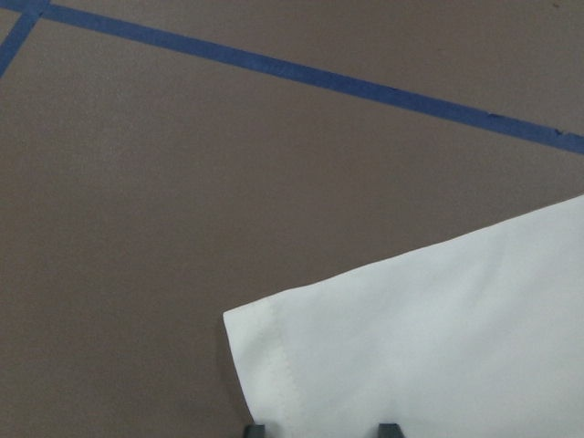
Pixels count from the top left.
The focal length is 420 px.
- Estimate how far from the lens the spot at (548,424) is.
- Approximately 0.152 metres.
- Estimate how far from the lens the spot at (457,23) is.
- Approximately 0.214 metres.
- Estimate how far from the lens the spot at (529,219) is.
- Approximately 0.179 metres.
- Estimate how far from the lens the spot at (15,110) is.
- Approximately 0.197 metres.
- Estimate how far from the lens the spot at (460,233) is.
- Approximately 0.177 metres.
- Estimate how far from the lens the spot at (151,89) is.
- Approximately 0.201 metres.
